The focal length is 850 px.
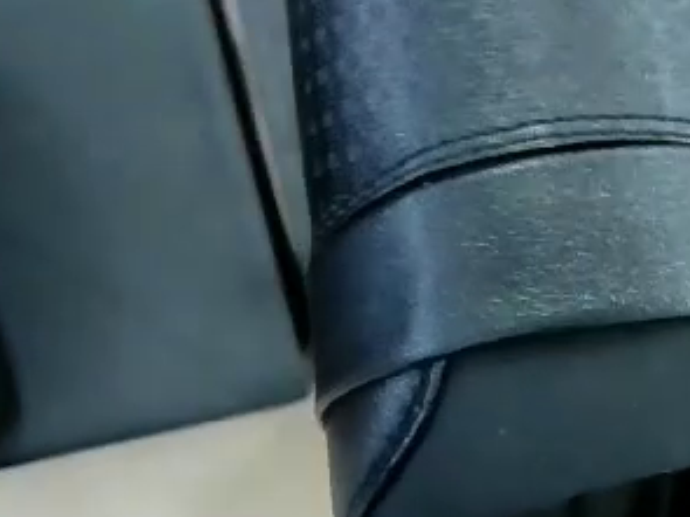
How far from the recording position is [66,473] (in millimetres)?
368

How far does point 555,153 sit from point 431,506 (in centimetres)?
4.4

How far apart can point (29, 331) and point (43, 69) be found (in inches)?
3.86

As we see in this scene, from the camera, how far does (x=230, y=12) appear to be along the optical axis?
29.9cm

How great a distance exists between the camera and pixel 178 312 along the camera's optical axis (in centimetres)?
30.6

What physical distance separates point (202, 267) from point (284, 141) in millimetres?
54

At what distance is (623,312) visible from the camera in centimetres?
9.1

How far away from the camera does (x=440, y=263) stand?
96 millimetres

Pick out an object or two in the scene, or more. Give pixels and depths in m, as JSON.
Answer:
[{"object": "black stand", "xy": [92, 155], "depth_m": 0.298}, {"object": "black shoe", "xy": [536, 155], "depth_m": 0.096}]

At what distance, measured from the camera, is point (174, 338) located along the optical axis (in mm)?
307

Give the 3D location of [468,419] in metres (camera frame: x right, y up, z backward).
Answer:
(0.014, -0.018, -0.094)

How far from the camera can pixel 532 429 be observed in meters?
0.093

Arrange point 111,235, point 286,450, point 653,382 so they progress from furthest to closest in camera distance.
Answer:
point 286,450
point 111,235
point 653,382

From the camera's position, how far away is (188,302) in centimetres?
30.5

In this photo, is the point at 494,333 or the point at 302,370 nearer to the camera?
the point at 494,333

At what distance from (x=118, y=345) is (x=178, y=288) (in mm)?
32

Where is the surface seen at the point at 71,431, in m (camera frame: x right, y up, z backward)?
(-0.105, -0.064, -0.309)

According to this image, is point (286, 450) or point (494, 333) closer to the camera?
point (494, 333)
